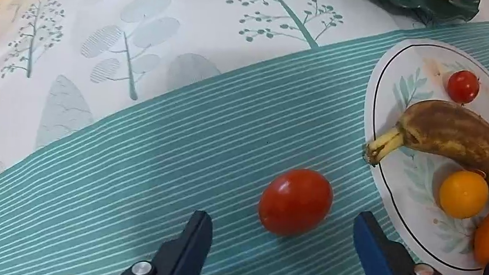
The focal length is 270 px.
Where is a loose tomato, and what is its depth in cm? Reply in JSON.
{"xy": [295, 202], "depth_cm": 11.6}
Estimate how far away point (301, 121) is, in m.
0.161
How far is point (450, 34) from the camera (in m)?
0.214
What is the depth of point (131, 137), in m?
0.145
